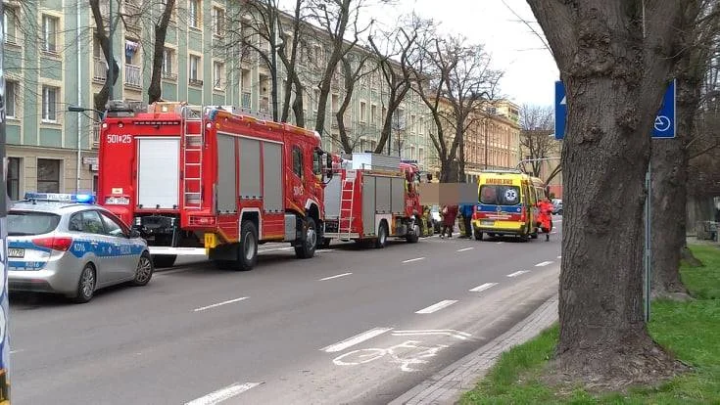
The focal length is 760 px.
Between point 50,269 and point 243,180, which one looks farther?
point 243,180

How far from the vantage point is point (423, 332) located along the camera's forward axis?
9.99m

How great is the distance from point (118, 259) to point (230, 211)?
3791 millimetres

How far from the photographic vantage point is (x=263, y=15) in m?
31.8

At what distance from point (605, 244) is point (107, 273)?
28.2 ft

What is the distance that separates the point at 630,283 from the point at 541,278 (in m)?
11.2

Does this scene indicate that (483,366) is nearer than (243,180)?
Yes

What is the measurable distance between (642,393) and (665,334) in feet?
9.80

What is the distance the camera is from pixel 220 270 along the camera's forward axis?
17266mm

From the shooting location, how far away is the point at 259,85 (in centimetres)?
5250

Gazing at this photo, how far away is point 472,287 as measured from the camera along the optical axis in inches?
603

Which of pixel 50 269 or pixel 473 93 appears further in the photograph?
pixel 473 93

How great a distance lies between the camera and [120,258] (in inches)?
500

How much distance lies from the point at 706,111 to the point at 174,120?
56.2 feet

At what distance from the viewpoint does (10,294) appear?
39.7ft

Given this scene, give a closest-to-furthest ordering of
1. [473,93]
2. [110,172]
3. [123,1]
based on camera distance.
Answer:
[110,172], [123,1], [473,93]

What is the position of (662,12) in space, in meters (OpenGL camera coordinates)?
(2.65, 1.67, -6.61)

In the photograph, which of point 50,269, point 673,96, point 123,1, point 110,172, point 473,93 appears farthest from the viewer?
point 473,93

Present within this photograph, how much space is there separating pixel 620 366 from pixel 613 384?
0.83 feet

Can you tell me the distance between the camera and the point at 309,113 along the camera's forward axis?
59.5 metres

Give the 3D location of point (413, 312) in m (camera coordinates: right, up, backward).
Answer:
(0.84, -1.71, -11.71)

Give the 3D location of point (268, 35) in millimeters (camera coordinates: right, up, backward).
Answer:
(-3946, 7234, -32719)

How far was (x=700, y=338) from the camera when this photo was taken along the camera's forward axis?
8180 millimetres
